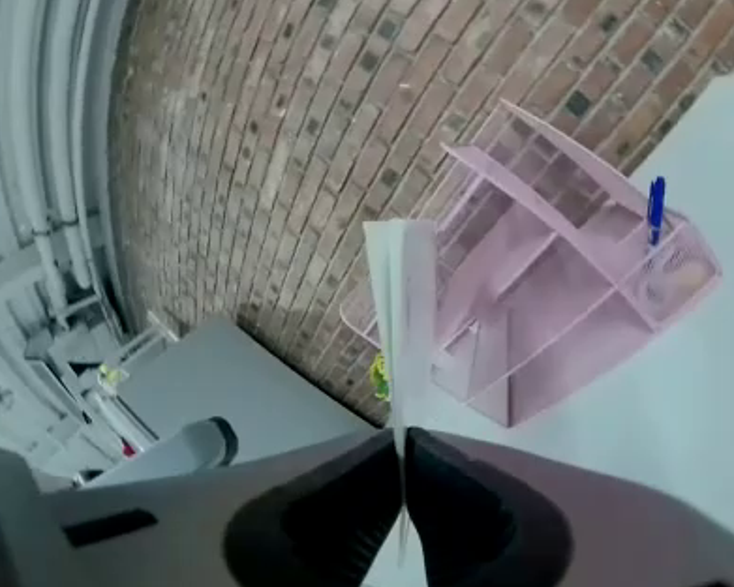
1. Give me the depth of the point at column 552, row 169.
45.8 centimeters
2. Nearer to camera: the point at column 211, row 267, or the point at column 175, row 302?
The point at column 211, row 267
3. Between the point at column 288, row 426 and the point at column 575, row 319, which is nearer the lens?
The point at column 575, row 319
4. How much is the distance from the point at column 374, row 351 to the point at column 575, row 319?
73.0 centimeters
